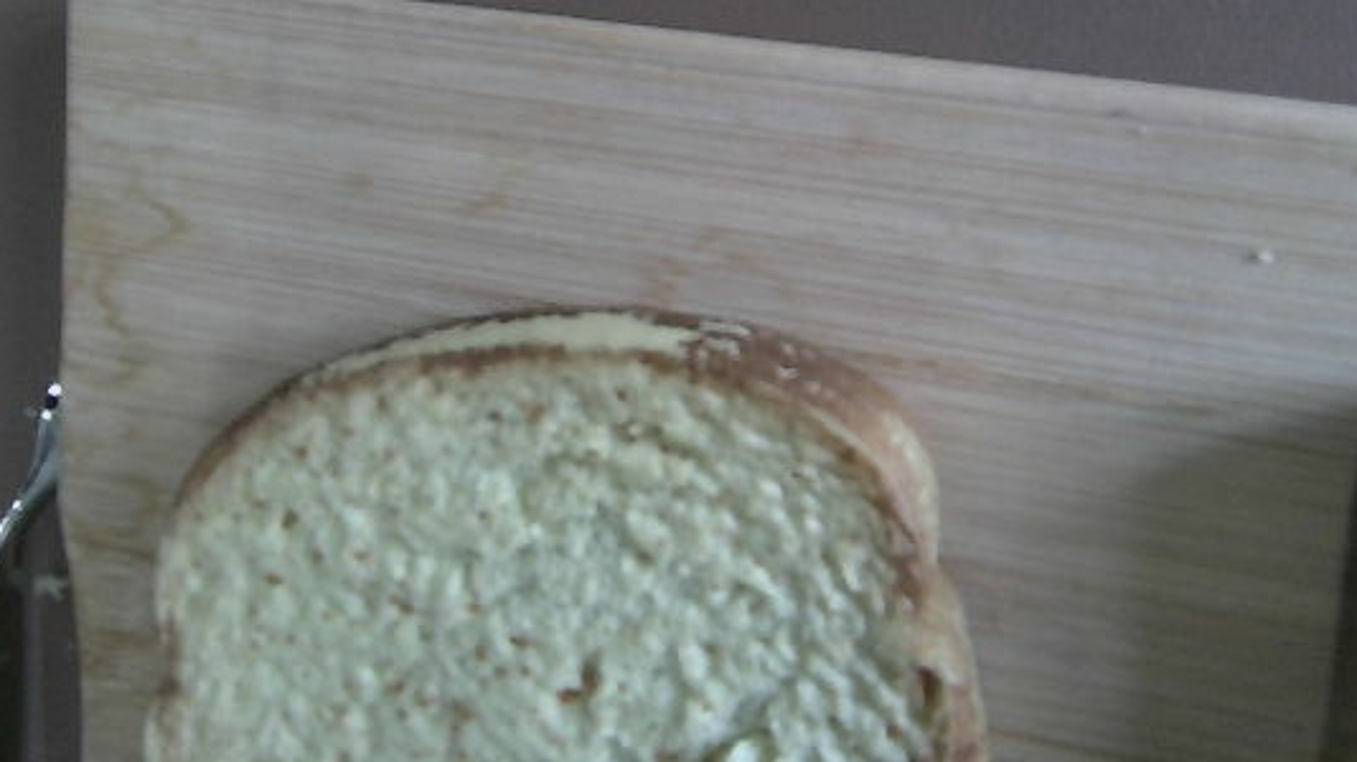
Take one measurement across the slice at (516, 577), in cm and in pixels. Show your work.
Physical size ≈ 10.5 cm
Edges: (156, 577), (949, 577)
Apparent size = 949 - 156 = 793 px
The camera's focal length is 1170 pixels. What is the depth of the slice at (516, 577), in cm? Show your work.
Distance from the camera = focal length * physical size / apparent size = 1170 * 10.5 / 793 = 15.5 cm
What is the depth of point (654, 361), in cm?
14.4
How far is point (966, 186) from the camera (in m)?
0.142
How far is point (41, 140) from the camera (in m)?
0.183
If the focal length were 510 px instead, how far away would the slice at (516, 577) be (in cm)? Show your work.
Distance from the camera = focal length * physical size / apparent size = 510 * 10.5 / 793 = 6.8 cm
